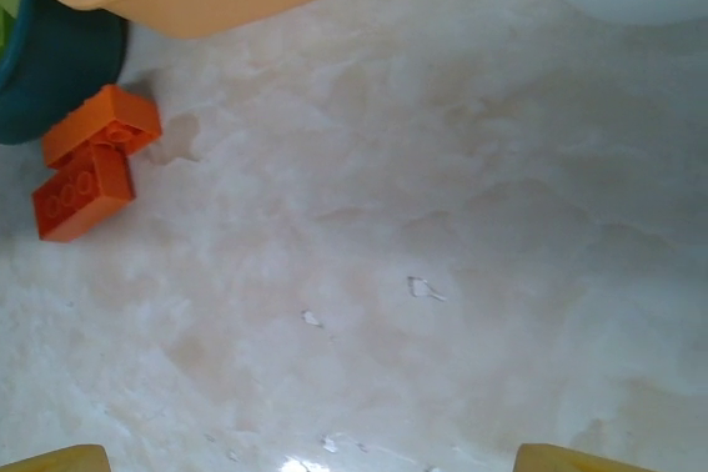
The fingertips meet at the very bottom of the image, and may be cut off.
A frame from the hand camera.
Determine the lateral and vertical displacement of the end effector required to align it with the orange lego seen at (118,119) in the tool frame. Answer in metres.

0.097 metres to the left and 0.040 metres up

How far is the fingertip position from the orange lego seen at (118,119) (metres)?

0.218 metres

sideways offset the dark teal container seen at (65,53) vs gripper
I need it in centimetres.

12.7 centimetres to the left

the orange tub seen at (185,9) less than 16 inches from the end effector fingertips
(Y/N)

Y

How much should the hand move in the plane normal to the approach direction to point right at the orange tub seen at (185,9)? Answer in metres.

0.055 metres to the left and 0.088 metres up

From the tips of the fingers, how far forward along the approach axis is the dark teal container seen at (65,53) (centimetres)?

21.4 centimetres

